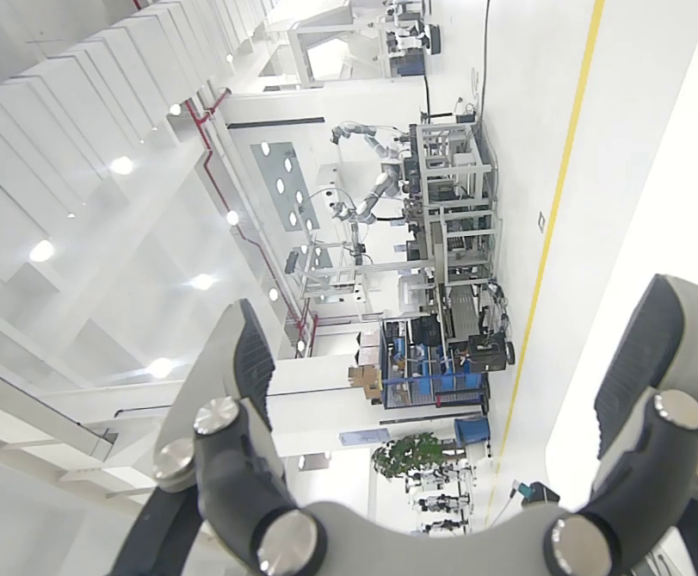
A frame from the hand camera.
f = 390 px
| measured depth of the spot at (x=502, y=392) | 457 cm |
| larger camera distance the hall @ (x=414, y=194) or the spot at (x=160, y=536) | The hall @ (x=414, y=194) |
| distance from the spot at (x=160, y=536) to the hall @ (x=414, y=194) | 430 cm |
